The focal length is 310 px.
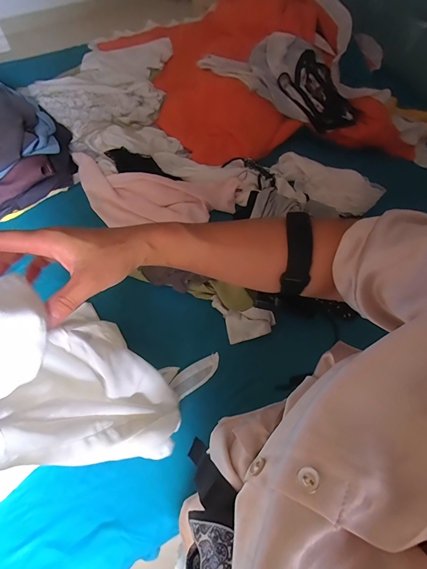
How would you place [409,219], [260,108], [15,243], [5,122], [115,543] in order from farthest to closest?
[260,108], [5,122], [115,543], [409,219], [15,243]

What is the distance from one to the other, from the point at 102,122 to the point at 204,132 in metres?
0.361

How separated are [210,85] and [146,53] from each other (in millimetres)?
406

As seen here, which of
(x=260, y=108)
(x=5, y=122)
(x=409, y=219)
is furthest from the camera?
(x=260, y=108)

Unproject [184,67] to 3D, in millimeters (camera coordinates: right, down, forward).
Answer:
(-117, -872, 1250)

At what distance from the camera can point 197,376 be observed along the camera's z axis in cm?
73.1

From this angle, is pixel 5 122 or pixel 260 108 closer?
pixel 5 122

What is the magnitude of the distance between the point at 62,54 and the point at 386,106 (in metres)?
1.416

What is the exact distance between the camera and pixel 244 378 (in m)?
0.705

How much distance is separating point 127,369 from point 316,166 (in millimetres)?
908

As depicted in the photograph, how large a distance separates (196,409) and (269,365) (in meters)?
0.191

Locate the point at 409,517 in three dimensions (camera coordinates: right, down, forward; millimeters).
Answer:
(89, 105, 141)

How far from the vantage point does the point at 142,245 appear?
0.884 feet

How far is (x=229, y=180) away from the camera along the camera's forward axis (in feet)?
3.239

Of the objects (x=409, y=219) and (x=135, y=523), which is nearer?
(x=409, y=219)

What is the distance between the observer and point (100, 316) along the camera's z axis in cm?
78.0

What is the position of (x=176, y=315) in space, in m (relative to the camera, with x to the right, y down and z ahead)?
(-0.088, 0.075, 0.751)

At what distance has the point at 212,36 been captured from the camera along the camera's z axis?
4.461ft

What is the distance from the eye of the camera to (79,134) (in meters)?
1.075

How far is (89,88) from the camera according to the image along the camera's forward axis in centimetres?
112.6

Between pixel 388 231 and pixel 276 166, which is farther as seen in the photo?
pixel 276 166

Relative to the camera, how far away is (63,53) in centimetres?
143.8

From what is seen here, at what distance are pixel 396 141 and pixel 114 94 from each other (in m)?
1.028
